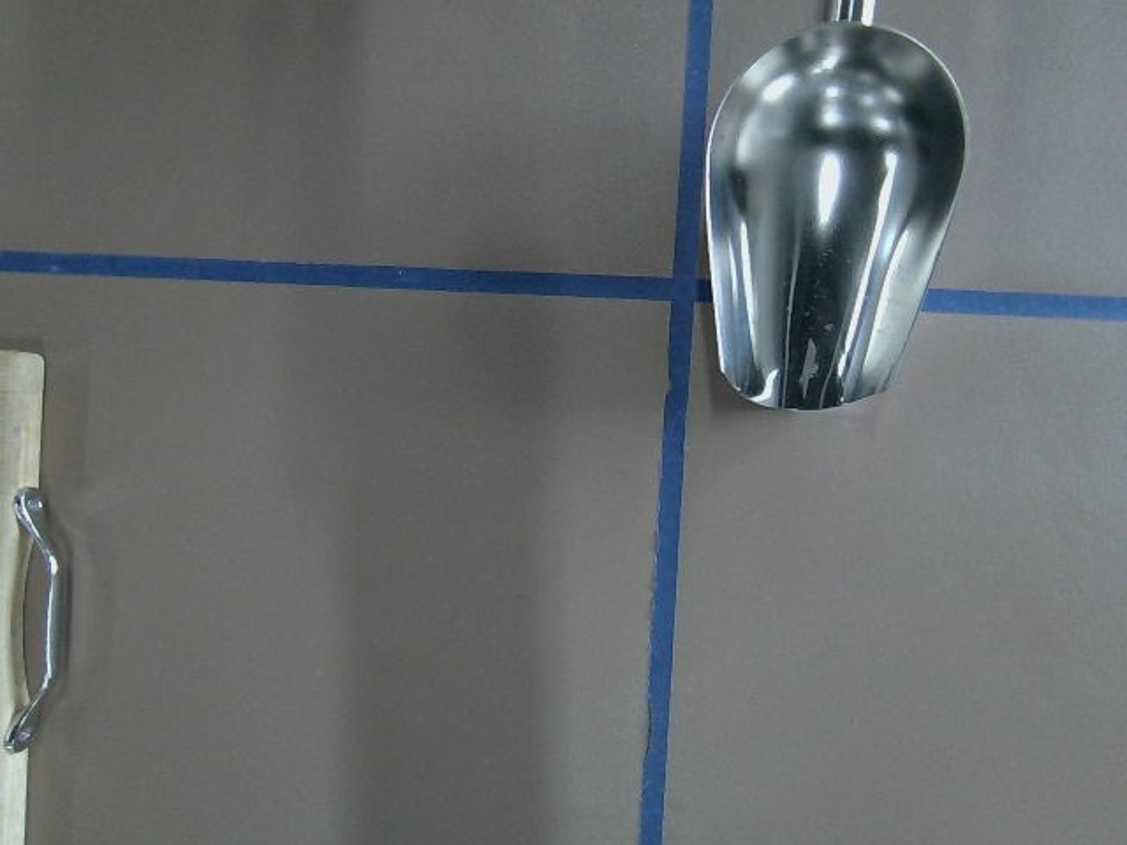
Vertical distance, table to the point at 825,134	3.6 centimetres
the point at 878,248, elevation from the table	3.0 centimetres
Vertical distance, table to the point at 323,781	0.0 centimetres
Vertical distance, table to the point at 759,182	3.2 centimetres
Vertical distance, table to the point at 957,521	0.0 centimetres
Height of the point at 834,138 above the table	3.6 centimetres
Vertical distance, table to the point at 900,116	4.0 centimetres
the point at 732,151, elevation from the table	3.4 centimetres
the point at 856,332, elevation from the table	2.5 centimetres
